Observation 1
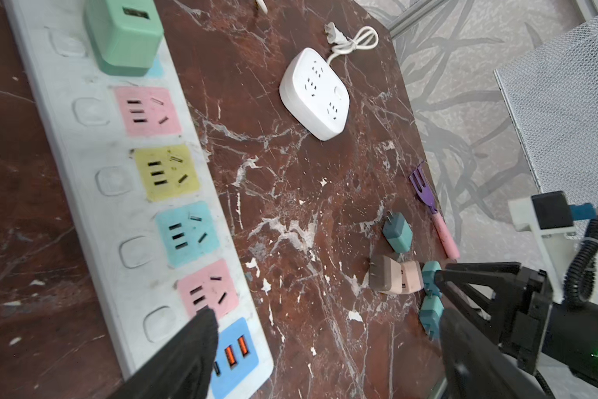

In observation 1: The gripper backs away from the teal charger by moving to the left.
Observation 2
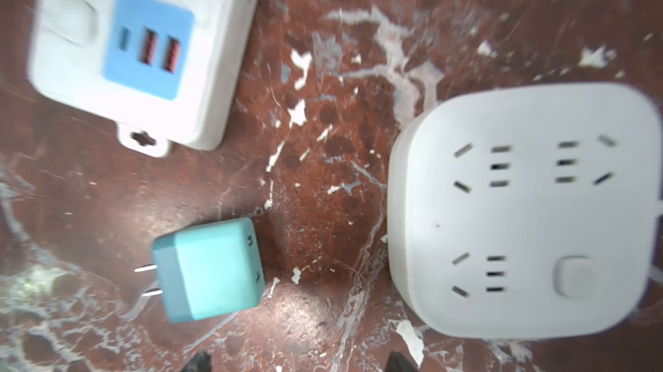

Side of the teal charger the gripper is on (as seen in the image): right
